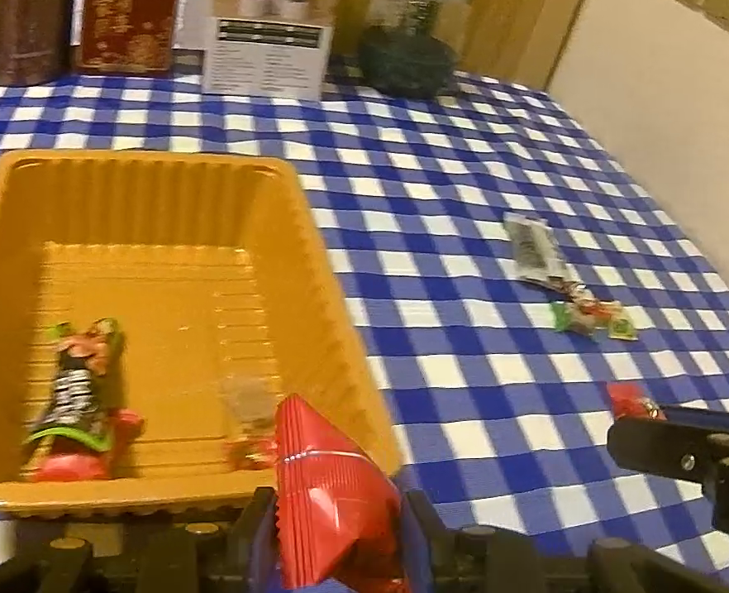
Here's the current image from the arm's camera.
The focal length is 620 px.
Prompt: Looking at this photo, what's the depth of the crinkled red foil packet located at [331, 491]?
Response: The camera sees the crinkled red foil packet located at [331, 491] at a depth of 14 cm.

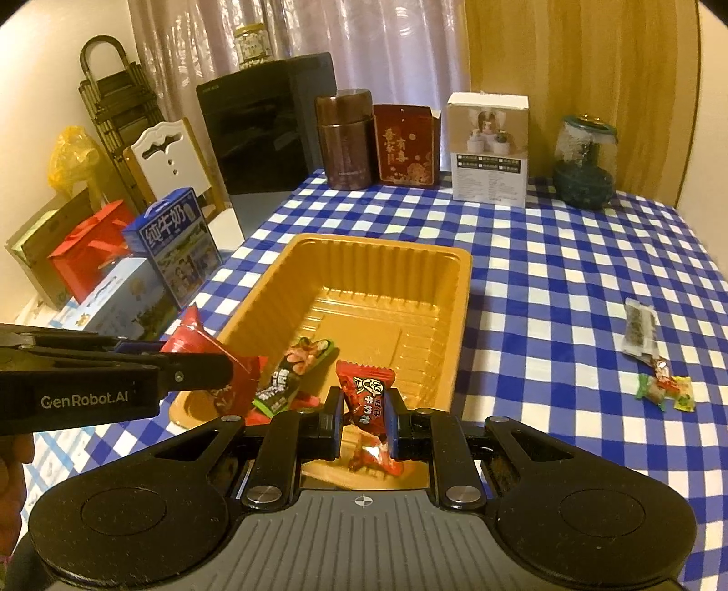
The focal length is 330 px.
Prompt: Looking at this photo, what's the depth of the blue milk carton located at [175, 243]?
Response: The camera sees the blue milk carton located at [175, 243] at a depth of 82 cm.

